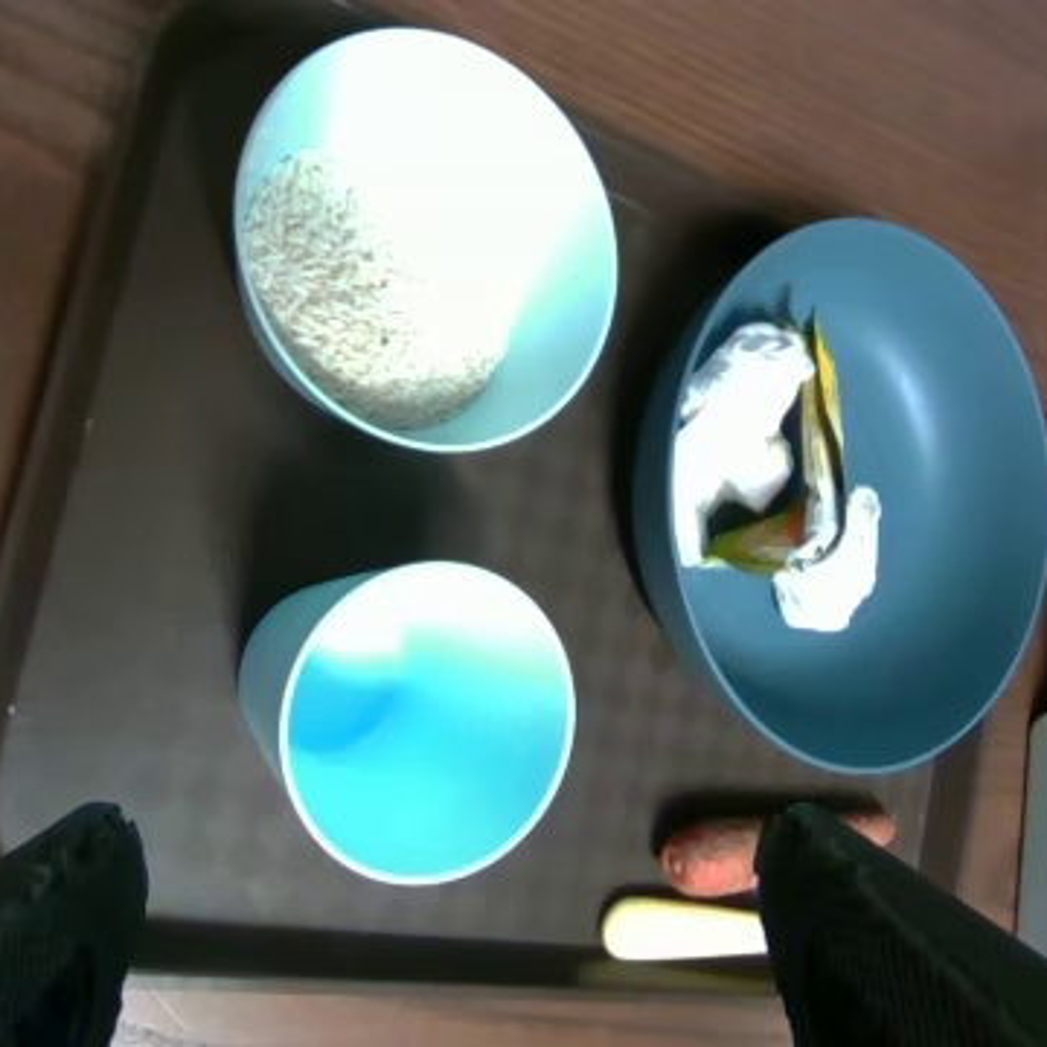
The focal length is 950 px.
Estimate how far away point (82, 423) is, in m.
0.269
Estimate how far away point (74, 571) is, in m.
0.268
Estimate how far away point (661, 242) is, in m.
0.361
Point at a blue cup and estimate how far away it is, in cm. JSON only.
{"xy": [402, 667], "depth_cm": 30.3}
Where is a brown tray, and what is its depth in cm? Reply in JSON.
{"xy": [210, 498], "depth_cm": 28.5}
